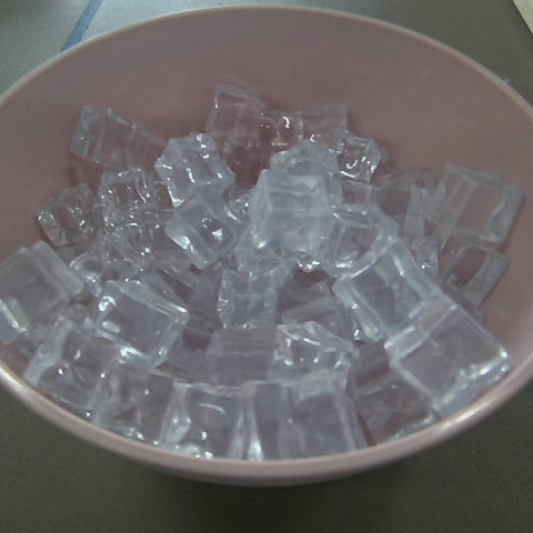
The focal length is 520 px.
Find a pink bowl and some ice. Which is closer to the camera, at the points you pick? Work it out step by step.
Pink bowl: at (414, 94), depth ≈ 20.8 cm
Ice: at (31, 285), depth ≈ 15.0 cm
Compare the depths: 15.0 < 20.8
Answer: ice
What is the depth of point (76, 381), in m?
0.138
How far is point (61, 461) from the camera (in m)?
0.204
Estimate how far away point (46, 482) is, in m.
0.199
